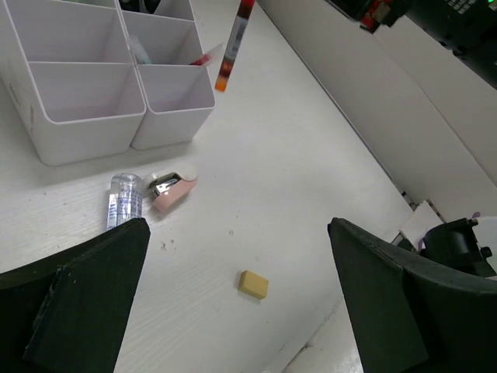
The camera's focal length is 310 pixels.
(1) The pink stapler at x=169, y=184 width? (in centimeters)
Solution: 4 cm.
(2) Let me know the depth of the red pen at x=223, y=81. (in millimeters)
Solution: 249 mm.
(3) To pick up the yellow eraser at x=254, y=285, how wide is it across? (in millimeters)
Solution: 24 mm.
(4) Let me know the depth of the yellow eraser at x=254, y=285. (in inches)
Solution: 14 in.
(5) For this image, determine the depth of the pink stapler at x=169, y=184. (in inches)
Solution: 14 in.
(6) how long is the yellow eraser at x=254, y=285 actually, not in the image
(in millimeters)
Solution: 35 mm.
